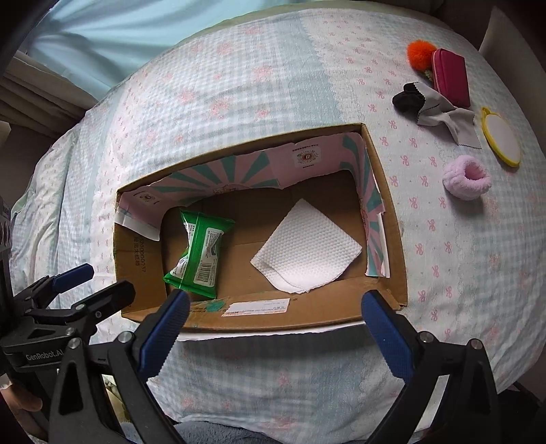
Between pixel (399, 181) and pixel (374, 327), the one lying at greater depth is pixel (399, 181).
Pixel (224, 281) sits 27.6 centimetres from the camera.
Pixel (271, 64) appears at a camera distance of 29.5 centimetres.
